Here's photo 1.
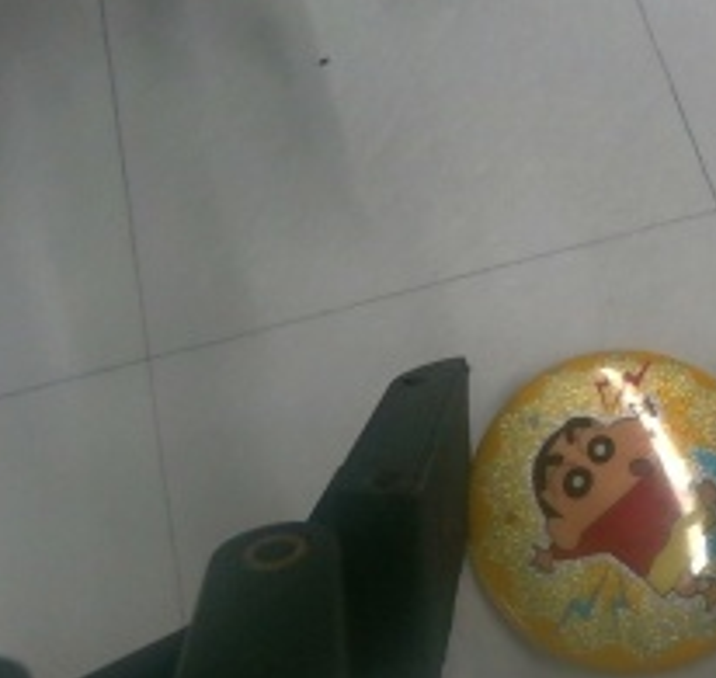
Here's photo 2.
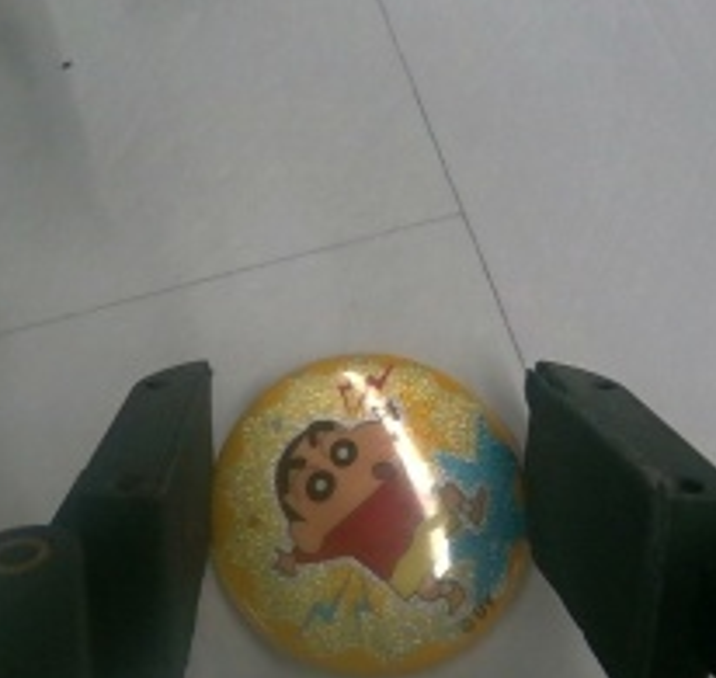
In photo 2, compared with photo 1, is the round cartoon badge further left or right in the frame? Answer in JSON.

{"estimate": "left"}

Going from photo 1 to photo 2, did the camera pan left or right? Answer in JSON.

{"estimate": "right"}

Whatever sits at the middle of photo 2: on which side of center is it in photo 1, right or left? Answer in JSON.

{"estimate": "right"}

